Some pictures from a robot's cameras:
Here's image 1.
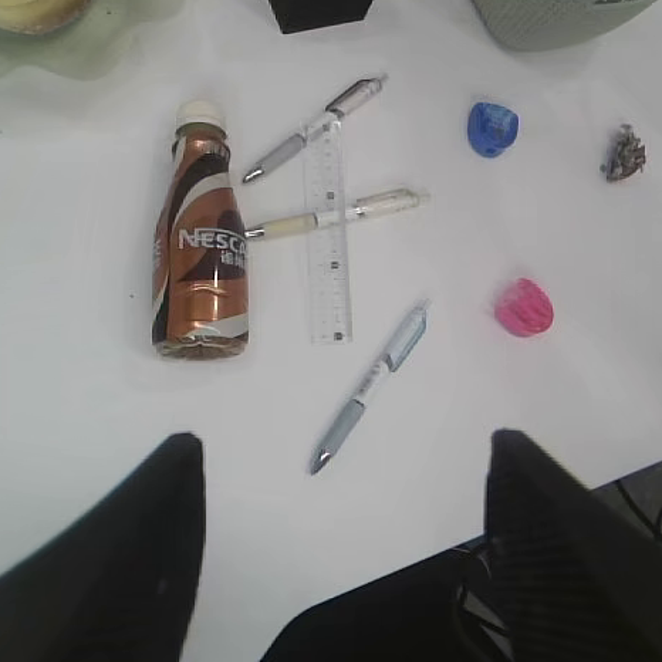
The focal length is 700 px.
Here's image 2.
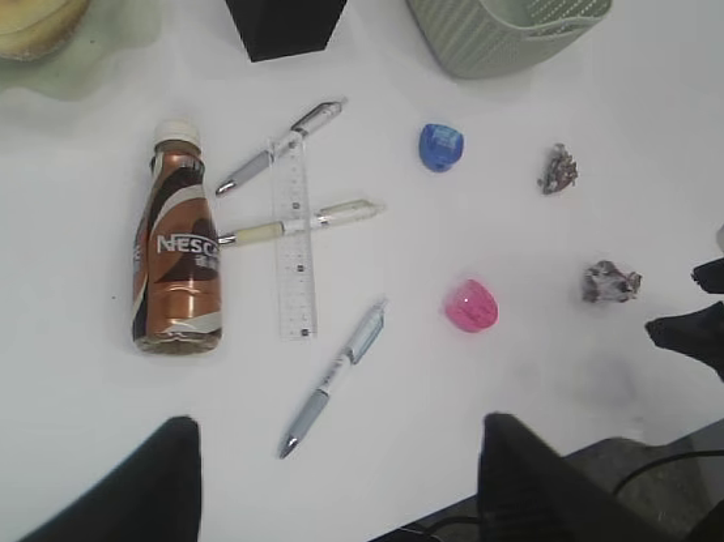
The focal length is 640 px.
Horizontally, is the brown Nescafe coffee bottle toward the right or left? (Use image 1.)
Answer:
Left
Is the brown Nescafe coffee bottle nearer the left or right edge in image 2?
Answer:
Left
